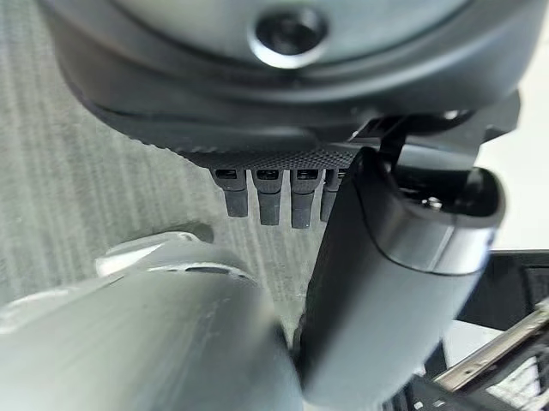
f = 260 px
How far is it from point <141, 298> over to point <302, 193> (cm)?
roughly 10.2 cm
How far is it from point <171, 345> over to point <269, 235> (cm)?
roughly 50.7 cm
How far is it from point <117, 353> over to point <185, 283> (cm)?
roughly 2.8 cm
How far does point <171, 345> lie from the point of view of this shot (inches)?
Around 2.6 in.
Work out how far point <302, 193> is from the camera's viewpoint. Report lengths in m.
Roughly 0.156 m.
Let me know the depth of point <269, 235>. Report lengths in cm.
Roughly 57.2 cm from the viewpoint.
